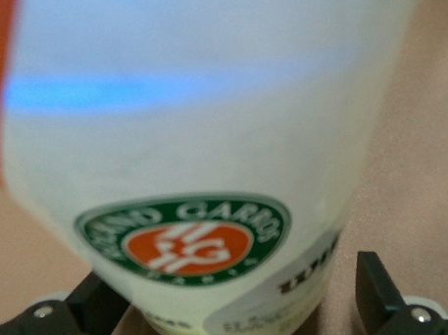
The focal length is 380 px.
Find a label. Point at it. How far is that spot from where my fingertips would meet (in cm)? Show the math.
Where the fingertips would meet: pixel (245, 277), depth ≈ 16.4 cm
Label: pixel (198, 239), depth ≈ 6.9 cm
Forward = object depth − fingertip depth = 6.9 − 16.4 = -9.5 cm
Right of the fingertips ≈ -0.3 cm
Down from the fingertips ≈ -4.3 cm
Total distance = √(forward² + right² + down²) = √((-9.5)² + (-0.3)² + (-4.3)²) = 10.4 cm
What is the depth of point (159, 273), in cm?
7.3
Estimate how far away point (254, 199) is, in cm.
7.0
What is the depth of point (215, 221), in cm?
6.8
